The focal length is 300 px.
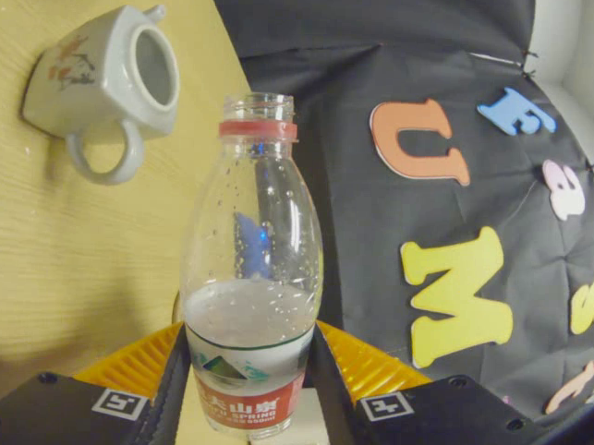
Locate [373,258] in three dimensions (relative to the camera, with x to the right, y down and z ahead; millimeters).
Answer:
(187, 99, 699)

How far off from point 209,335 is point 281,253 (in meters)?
0.049

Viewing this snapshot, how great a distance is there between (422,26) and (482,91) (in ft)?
1.235

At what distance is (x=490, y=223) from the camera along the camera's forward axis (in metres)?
0.714

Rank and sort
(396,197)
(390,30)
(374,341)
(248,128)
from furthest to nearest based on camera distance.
1. (390,30)
2. (396,197)
3. (374,341)
4. (248,128)

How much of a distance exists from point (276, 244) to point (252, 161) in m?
0.036

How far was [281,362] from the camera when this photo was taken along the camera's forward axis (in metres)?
0.113

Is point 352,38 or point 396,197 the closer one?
point 396,197

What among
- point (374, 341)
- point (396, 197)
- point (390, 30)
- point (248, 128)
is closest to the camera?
point (248, 128)

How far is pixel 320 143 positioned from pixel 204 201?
2.480 feet

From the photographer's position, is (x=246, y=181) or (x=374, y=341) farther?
(x=374, y=341)

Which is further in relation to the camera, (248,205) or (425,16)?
(425,16)

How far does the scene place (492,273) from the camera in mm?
655

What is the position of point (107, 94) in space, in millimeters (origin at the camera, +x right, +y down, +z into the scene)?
(-71, -55, 85)

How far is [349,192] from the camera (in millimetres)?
762

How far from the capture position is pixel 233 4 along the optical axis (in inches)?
27.39

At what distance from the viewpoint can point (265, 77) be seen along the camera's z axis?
918 mm

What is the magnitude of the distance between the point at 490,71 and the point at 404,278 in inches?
43.81

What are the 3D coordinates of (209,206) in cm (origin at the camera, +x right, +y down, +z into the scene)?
(-3.3, -0.7, 10.7)

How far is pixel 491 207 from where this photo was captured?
734 millimetres

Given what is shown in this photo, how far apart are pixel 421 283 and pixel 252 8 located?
1.058 metres

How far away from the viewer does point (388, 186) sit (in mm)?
767

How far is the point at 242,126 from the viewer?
0.337 feet
